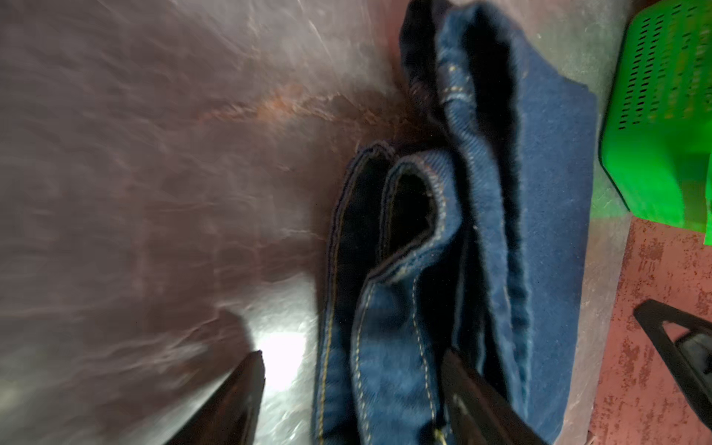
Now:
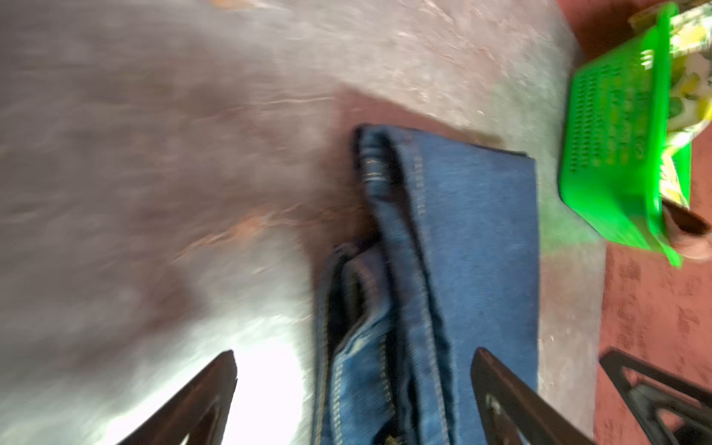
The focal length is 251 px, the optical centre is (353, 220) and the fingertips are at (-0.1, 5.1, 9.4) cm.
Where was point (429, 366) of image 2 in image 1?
[504, 301]
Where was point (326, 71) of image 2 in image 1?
out of view
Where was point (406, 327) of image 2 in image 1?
[479, 248]
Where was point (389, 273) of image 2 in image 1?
[458, 178]
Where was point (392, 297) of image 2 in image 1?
[463, 210]
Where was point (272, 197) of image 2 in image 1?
[307, 76]
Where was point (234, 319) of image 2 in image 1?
[255, 225]
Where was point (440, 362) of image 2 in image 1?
[512, 303]
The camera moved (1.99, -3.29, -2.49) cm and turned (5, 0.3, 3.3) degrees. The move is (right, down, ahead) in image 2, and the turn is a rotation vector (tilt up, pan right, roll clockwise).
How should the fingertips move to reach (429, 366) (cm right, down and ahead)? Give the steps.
In image 1: (504, 301)
Lens distortion: small
Corrected for the turn = (504, 301) rotated by (-5, -0.3, -3.3) degrees = (512, 316)
Parallax in x = 512 - 429 = 83 px
Pixels from centre = 512 - 353 = 159 px
Depth = (focal length * move right - pixels from centre * move ahead) / parallax = (251 * 1.99 - 159 * (-2.49)) / 83 = (499.49 - (-395.91)) / 83 = 895.4 / 83 = 10.8 cm
Right of the camera ≈ 3.3 cm
Down from the camera ≈ 5.9 cm
From the fingertips = (right, down, depth) - fingertips = (3.3, 5.9, 10.8) - (-0.1, 5.1, 9.4) = (3.4, 0.8, 1.4) cm
Between the fingers? maybe
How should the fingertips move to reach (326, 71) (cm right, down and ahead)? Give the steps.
In image 1: out of view, so can't triangulate
Depth ≈ 14.6 cm
Right of the camera ≈ -1.6 cm
Down from the camera ≈ -8.2 cm
From the fingertips = (right, down, depth) - fingertips = (-1.6, -8.2, 14.6) - (-0.1, 5.1, 9.4) = (-1.5, -13.3, 5.2) cm
Between the fingers? no
